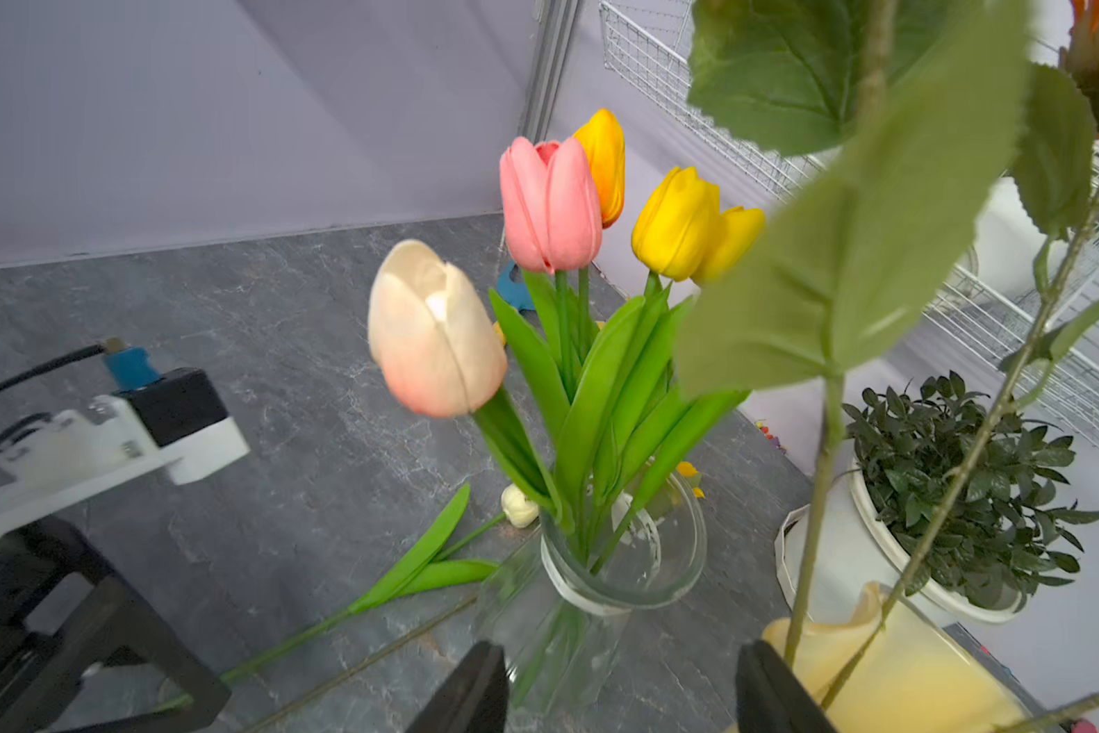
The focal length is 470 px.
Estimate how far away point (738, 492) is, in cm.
54.9
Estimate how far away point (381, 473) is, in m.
0.400
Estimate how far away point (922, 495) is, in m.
0.366
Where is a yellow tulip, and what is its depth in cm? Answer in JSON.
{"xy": [675, 224], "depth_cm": 20.7}
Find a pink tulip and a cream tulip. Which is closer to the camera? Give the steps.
Pink tulip: at (550, 206), depth ≈ 15.7 cm
Cream tulip: at (434, 332), depth ≈ 12.3 cm
Comparison: 12.3 < 15.7
Closer to the camera: cream tulip
